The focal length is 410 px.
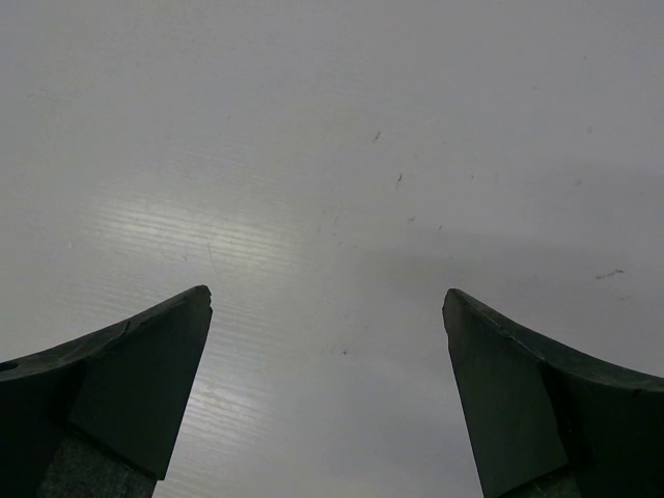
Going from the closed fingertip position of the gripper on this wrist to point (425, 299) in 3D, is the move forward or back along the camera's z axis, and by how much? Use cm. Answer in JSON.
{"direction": "forward", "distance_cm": 11.8}

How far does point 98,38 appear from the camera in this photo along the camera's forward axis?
1.052ft

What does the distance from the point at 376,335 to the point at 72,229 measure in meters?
0.232

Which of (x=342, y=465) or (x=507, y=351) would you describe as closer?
(x=507, y=351)

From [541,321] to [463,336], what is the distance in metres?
0.163

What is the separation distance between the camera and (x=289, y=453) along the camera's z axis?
0.847ft

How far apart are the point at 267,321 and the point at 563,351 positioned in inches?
8.27

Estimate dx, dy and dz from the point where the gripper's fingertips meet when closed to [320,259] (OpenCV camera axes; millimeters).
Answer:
(-8, -10, 128)

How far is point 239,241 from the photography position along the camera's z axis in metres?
0.284

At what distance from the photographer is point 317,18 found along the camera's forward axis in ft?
1.010

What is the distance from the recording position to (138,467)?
0.324 feet

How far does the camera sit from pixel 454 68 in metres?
0.292

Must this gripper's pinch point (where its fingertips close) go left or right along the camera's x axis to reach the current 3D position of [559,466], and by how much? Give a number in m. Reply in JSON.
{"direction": "right", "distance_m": 0.044}

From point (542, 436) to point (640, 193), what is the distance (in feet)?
0.854

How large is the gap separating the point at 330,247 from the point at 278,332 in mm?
66

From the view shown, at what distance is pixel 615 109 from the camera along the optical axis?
278 millimetres

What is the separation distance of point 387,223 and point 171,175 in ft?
0.525

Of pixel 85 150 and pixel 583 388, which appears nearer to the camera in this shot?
pixel 583 388

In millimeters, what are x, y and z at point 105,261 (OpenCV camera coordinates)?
(-168, 11, 289)

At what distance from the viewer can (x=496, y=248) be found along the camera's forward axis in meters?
0.269

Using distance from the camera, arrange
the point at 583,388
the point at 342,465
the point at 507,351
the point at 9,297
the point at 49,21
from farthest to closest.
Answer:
the point at 49,21 → the point at 9,297 → the point at 342,465 → the point at 507,351 → the point at 583,388

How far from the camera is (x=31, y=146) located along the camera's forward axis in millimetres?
309

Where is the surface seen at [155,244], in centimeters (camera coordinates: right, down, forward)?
(-13.1, -0.2, 28.8)

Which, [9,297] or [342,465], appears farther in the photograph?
[9,297]

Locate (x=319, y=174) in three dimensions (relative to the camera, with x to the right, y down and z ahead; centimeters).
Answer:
(-1.5, -5.1, 28.7)

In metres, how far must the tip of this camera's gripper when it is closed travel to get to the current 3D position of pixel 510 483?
0.081

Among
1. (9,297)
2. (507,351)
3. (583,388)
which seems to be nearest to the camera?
(583,388)
